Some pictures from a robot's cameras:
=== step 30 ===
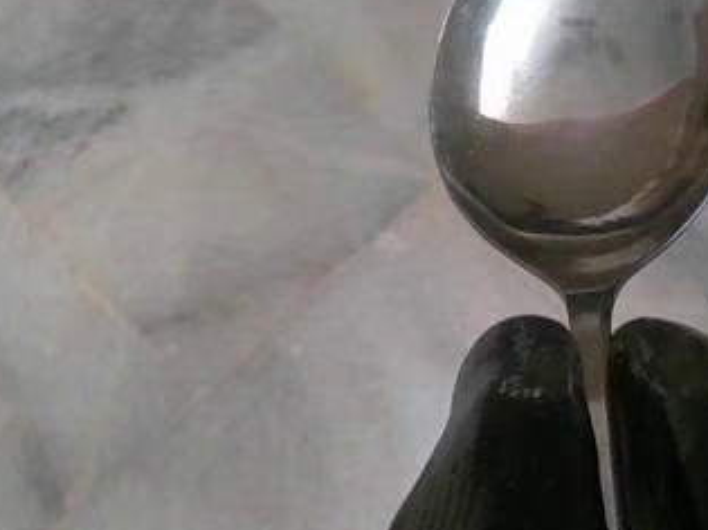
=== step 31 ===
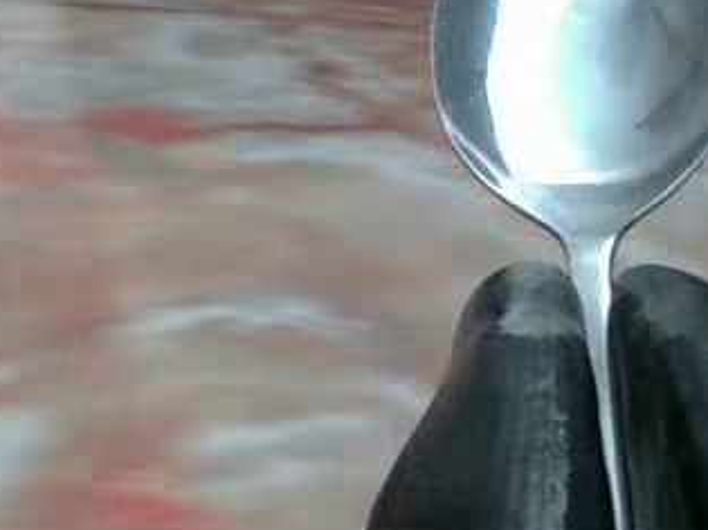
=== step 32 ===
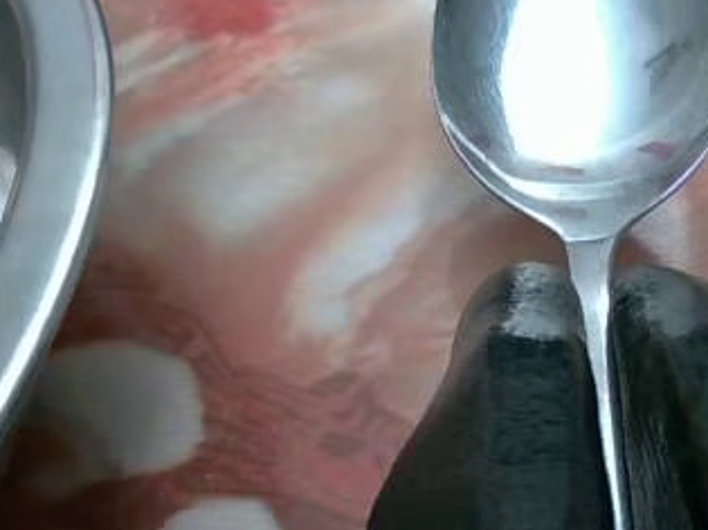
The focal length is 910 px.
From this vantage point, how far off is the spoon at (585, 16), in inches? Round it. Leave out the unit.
5
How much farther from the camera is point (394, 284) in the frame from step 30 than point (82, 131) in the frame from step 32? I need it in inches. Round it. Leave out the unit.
24
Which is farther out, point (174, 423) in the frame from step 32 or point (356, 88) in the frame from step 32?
point (356, 88) in the frame from step 32
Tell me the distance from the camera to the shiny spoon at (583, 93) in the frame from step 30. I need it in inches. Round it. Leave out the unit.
4
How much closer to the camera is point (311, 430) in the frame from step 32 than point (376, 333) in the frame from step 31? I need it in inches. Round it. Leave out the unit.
7
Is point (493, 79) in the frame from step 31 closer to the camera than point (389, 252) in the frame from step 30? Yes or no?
Yes
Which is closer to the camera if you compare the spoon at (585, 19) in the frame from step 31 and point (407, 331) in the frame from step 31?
spoon at (585, 19) in the frame from step 31
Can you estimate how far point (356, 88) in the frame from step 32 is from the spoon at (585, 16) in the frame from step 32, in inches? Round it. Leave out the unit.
2
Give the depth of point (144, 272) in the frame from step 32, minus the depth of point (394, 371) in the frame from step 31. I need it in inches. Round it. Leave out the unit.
-5
